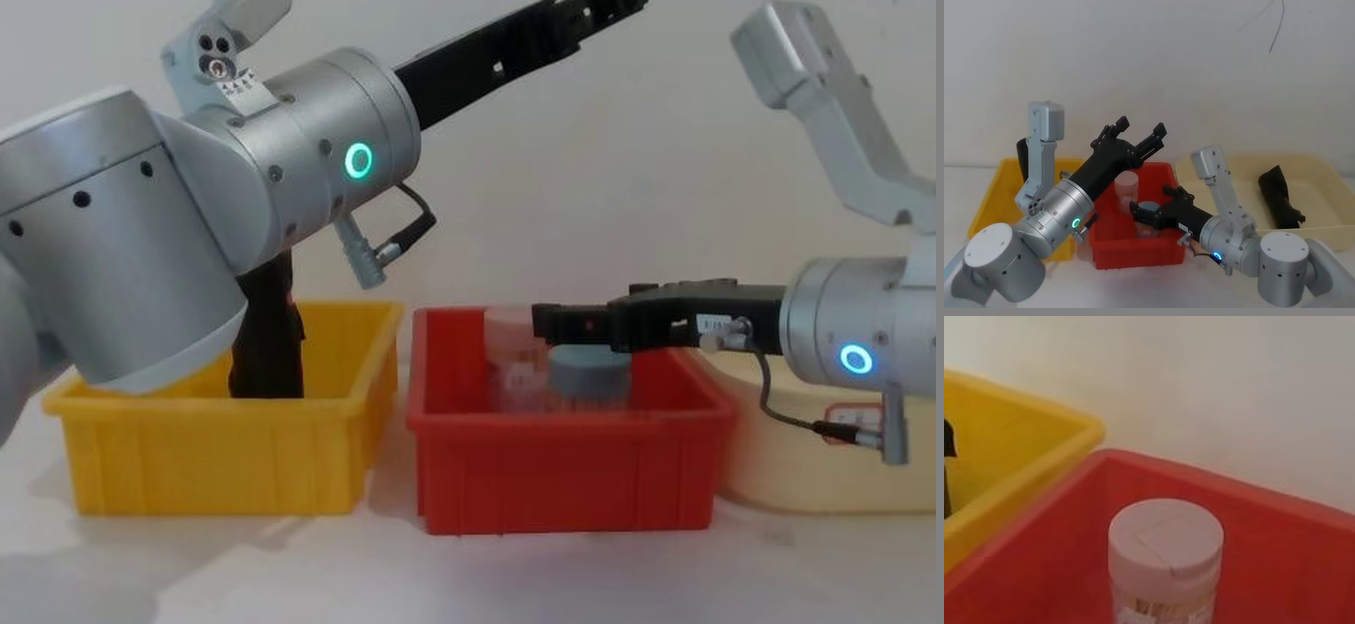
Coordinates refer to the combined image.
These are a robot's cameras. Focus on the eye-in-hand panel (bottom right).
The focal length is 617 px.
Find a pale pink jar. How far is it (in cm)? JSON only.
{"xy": [1168, 587], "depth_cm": 25.0}
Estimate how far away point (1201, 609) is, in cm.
26.3
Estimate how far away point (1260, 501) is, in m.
0.305
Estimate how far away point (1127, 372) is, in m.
0.423
